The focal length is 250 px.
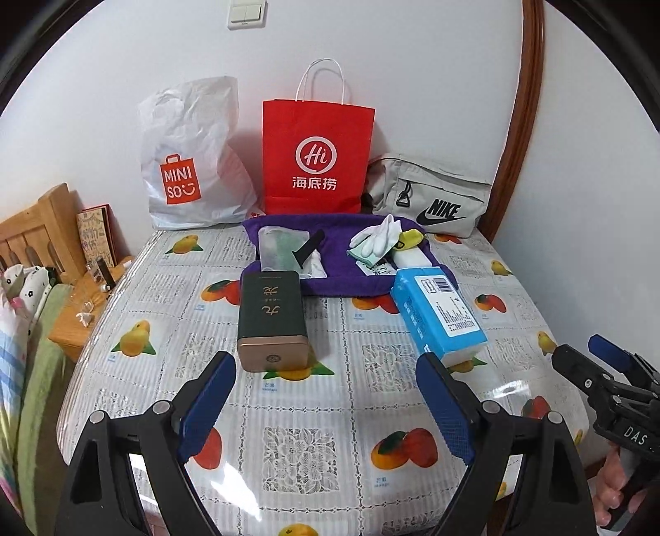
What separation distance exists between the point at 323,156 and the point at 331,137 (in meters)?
0.048

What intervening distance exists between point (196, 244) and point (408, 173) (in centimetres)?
49.4

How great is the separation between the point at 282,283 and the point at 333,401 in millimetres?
163

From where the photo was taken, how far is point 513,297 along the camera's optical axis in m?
0.459

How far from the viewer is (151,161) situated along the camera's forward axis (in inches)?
14.93

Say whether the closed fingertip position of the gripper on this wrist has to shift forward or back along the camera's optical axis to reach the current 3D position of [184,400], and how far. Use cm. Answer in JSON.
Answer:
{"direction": "back", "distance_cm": 5.9}

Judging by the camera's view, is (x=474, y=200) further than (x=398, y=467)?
Yes

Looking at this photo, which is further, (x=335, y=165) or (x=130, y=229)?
(x=130, y=229)

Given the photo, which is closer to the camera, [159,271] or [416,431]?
[416,431]

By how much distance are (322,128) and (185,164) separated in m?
0.276

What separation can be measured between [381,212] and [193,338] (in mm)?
496

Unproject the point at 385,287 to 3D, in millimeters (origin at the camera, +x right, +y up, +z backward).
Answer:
(97, -1, -405)

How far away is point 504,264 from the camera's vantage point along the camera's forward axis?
22.25 inches

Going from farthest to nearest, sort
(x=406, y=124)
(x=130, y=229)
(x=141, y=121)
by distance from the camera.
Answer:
1. (x=130, y=229)
2. (x=406, y=124)
3. (x=141, y=121)

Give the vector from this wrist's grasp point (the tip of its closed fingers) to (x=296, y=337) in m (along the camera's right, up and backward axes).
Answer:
(-0.032, -0.020, -0.142)

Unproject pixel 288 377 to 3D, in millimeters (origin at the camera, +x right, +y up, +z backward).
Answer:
(-47, -113, -298)

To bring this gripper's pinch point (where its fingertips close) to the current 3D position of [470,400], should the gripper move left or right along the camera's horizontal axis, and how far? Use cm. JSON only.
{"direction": "right", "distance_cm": 5.2}

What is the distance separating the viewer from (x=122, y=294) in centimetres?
35.1

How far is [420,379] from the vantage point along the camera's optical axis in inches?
4.32

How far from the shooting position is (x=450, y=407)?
7.8cm

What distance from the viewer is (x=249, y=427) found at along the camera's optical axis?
24.2 cm

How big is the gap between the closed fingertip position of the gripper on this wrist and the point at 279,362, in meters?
0.176

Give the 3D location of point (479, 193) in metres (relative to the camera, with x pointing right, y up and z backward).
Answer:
(0.416, 0.253, -0.563)

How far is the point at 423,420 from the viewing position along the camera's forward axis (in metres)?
0.267

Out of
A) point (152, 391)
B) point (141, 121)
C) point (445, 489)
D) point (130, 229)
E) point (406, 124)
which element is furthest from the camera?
point (130, 229)

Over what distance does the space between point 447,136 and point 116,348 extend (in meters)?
0.888

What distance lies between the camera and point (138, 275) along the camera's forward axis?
388mm
